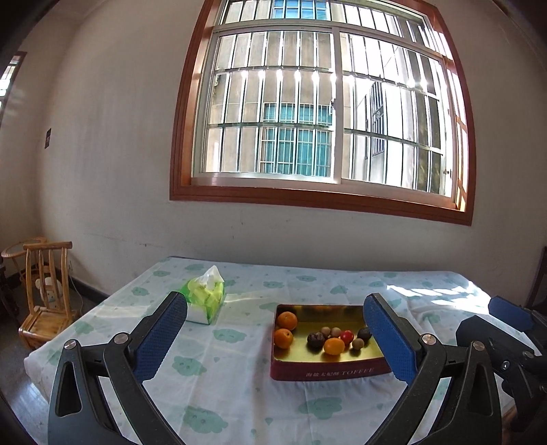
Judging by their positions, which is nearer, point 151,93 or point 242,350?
point 242,350

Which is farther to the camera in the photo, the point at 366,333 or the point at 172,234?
the point at 172,234

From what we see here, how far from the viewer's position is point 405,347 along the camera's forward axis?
6.3 cm

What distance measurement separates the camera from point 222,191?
87.0 cm

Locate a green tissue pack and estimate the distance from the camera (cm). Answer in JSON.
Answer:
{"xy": [205, 295], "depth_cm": 45.0}

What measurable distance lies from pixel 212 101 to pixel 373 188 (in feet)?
3.143

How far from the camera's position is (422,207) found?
0.770 m

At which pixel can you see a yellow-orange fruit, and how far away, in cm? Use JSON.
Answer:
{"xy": [333, 346], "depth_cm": 34.7}

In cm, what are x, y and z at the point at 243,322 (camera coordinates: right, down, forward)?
(-7.0, 20.8, 44.7)

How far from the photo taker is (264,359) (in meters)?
0.340

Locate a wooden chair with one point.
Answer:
[44,294]

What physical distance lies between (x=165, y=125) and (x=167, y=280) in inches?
29.41

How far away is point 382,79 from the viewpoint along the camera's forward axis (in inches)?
33.32

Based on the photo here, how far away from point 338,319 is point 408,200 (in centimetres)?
73.0

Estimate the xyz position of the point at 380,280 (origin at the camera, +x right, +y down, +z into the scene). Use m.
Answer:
(0.383, 0.176, 0.678)

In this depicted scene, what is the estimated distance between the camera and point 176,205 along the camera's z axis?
919 mm

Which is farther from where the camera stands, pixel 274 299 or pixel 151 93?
pixel 151 93

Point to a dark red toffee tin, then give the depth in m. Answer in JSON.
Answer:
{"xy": [328, 371], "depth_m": 0.282}

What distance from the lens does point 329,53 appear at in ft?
2.770

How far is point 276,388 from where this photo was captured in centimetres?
27.4

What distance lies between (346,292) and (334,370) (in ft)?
1.145
